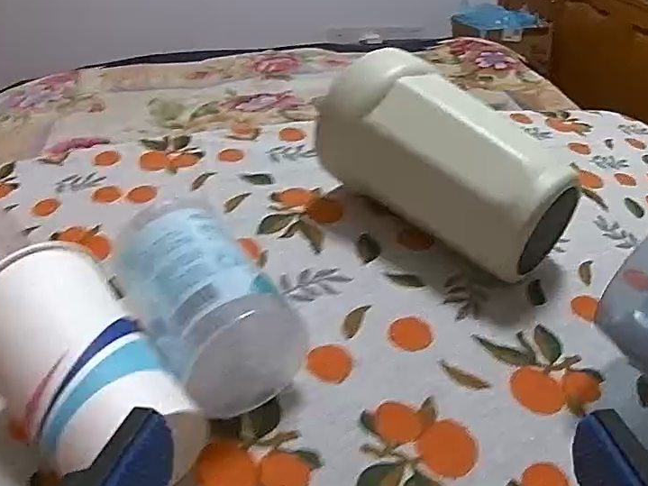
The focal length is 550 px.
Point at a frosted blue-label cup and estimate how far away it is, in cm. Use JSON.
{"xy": [210, 297], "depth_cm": 18.9}
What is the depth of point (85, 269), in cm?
19.0
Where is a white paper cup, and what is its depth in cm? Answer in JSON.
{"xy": [66, 360], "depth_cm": 15.4}
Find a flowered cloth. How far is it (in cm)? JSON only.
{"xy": [246, 89], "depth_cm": 115.6}
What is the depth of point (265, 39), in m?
2.064
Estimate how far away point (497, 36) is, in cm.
185.9
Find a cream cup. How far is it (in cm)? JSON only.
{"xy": [444, 161], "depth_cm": 26.6}
